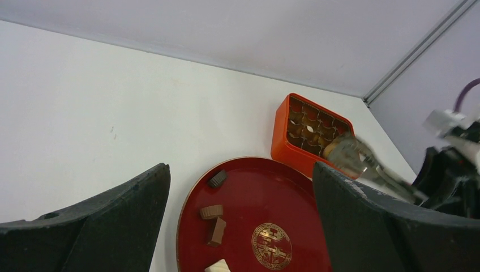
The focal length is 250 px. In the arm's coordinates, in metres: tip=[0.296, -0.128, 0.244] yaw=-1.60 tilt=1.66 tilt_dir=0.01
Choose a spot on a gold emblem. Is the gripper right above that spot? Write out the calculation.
Gold emblem: pixel (270, 240)
Going straight down, the gripper lands: below the image
Error right in the image: about 0.141 m
Error up in the image: about 0.060 m
Image right, in the arm's axes = (cos(yaw), sin(yaw)) = (cos(-1.60), sin(-1.60)) = (-0.029, -1.000)
Image up, in the arm's axes = (-sin(yaw), cos(yaw)) = (1.000, -0.029)
Move = error right * image right + error up * image up = 0.141 * (-0.029, -1.000) + 0.060 * (1.000, -0.029) = (0.056, -0.143) m
New position = tip + move = (0.296, -0.128) + (0.056, -0.143) = (0.352, -0.271) m
Length of the move = sqrt(0.056^2 + (-0.143)^2) = 0.154 m
Lined up (within 0.02 m)? 0.154 >= 0.02, so no
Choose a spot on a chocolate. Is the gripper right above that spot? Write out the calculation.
Chocolate: pixel (214, 243)
Going straight down, the gripper lands: below the image
Error right in the image: about 0.047 m
Error up in the image: about 0.037 m
Image right, in the arm's axes = (cos(yaw), sin(yaw)) = (cos(-1.60), sin(-1.60)) = (-0.029, -1.000)
Image up, in the arm's axes = (-sin(yaw), cos(yaw)) = (1.000, -0.029)
Move = error right * image right + error up * image up = 0.047 * (-0.029, -1.000) + 0.037 * (1.000, -0.029) = (0.036, -0.048) m
New position = tip + move = (0.296, -0.128) + (0.036, -0.048) = (0.332, -0.176) m
Length of the move = sqrt(0.036^2 + (-0.048)^2) = 0.060 m
Lined up (within 0.02 m)? 0.060 >= 0.02, so no
